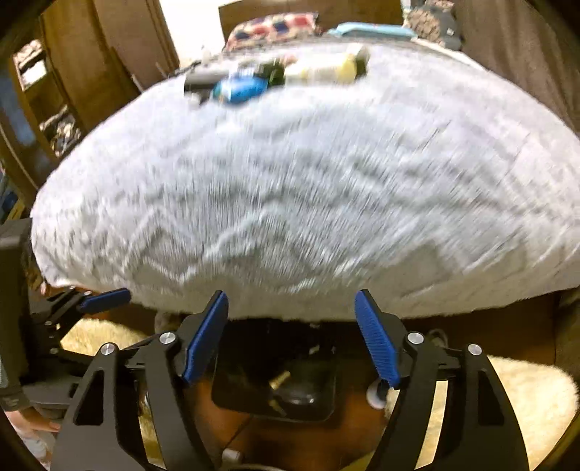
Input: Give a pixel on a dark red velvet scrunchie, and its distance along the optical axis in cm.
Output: I can't answer that: there isn't a dark red velvet scrunchie in the photo.
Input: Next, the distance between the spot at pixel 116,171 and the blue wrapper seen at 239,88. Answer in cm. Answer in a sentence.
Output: The distance is about 17 cm.
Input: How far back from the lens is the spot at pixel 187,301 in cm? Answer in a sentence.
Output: Its depth is about 23 cm.
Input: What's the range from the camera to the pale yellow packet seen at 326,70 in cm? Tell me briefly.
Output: Depth: 18 cm.
